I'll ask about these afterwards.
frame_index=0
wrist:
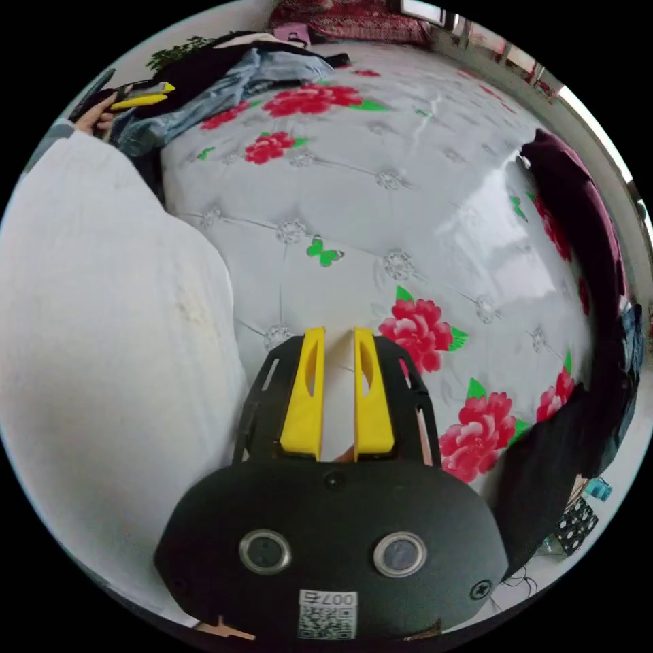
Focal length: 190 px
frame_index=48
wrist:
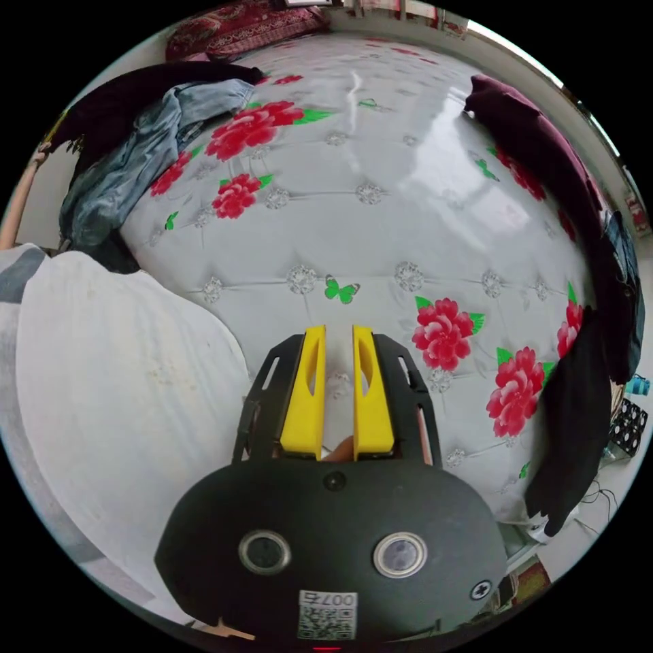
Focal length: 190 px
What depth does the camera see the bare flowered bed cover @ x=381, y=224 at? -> about 18.4 centimetres
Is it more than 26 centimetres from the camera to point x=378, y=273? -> no
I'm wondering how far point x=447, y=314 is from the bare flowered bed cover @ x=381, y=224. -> about 12.0 centimetres
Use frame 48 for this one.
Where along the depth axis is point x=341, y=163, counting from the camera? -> about 18.5 centimetres
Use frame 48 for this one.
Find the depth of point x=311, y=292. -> about 19.3 centimetres
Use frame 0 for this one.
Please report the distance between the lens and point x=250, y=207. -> about 18.1 centimetres
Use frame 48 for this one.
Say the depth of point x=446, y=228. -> about 17.6 centimetres
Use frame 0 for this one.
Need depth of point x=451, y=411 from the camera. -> about 16.4 centimetres
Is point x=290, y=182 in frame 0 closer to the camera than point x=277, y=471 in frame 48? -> no
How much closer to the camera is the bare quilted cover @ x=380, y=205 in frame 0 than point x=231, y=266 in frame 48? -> 2.9 centimetres
